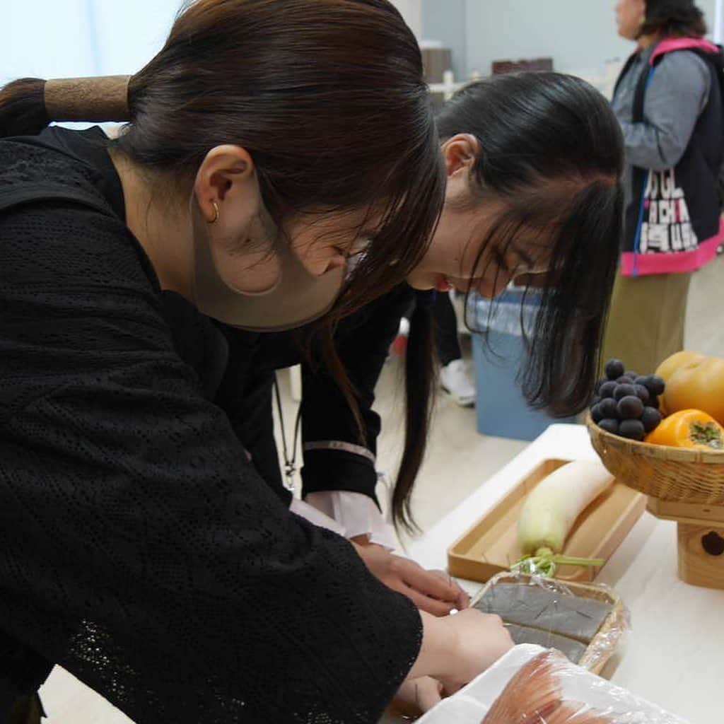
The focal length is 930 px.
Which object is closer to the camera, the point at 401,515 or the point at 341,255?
the point at 341,255

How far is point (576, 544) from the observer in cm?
120

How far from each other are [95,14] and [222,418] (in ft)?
7.67

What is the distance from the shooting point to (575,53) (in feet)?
16.4

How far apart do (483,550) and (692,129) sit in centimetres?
187

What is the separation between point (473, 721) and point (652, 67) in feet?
7.50

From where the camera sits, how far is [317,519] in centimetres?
119

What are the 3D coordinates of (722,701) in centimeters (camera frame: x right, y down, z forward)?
(35, 33, 90)

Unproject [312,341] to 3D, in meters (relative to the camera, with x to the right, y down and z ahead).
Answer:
(-0.06, -0.03, 1.19)

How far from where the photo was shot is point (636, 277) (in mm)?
2805

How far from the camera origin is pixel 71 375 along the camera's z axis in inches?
23.1

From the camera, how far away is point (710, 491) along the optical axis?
1046 mm

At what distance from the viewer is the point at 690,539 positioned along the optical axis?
1.12 m

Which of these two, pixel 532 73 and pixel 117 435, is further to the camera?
pixel 532 73

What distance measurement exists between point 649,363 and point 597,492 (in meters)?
1.71

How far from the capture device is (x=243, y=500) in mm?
619

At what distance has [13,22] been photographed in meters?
2.38

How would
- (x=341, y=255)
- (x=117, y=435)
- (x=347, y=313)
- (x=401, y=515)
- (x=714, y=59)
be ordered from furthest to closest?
(x=714, y=59) → (x=401, y=515) → (x=347, y=313) → (x=341, y=255) → (x=117, y=435)

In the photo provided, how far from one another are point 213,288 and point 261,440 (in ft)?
1.70

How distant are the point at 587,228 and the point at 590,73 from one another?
4165 mm

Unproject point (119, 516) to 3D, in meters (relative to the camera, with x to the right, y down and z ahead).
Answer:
(-0.15, 0.10, 0.59)

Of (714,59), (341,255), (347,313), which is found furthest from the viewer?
(714,59)

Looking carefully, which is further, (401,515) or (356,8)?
(401,515)
